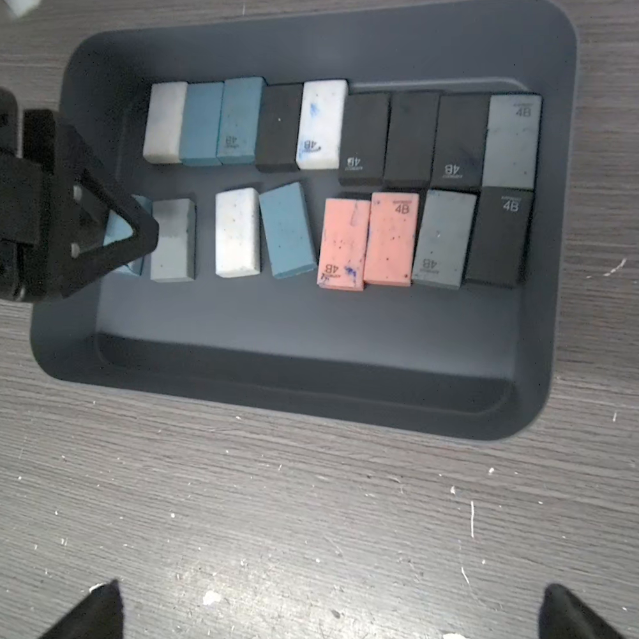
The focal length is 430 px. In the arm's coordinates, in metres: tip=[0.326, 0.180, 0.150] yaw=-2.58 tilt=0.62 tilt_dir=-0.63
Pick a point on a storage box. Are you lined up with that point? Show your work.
Storage box: at (310, 378)
Spot straight below the gripper: (409, 492)
Gap right in the image ≈ -0.054 m
Gap up in the image ≈ 0.057 m
Image right, in the arm's axes = (cos(yaw), sin(yaw)) = (cos(-2.58), sin(-2.58)) = (-0.846, -0.533)
Image up, in the arm's axes = (-sin(yaw), cos(yaw)) = (0.533, -0.846)
Move = gap right * image right + gap up * image up = -0.054 * (-0.846, -0.533) + 0.057 * (0.533, -0.846) = (0.076, -0.019) m
Goal = tip + move = (0.326, 0.180) + (0.076, -0.019) = (0.402, 0.161) m
Length of the move = sqrt(0.076^2 + (-0.019)^2) = 0.078 m
Lined up (within 0.02 m)? 0.078 >= 0.02, so no
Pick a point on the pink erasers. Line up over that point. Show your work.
Pink erasers: at (390, 239)
Spot straight below the gripper: (409, 492)
Gap right in the image ≈ -0.007 m
Gap up in the image ≈ 0.122 m
Image right, in the arm's axes = (cos(yaw), sin(yaw)) = (cos(-2.58), sin(-2.58)) = (-0.846, -0.533)
Image up, in the arm's axes = (-sin(yaw), cos(yaw)) = (0.533, -0.846)
Move = gap right * image right + gap up * image up = -0.007 * (-0.846, -0.533) + 0.122 * (0.533, -0.846) = (0.071, -0.099) m
Goal = tip + move = (0.326, 0.180) + (0.071, -0.099) = (0.397, 0.081) m
Length of the move = sqrt(0.071^2 + (-0.099)^2) = 0.122 m
Lined up before moving (within 0.02 m)? 0.122 >= 0.02, so no
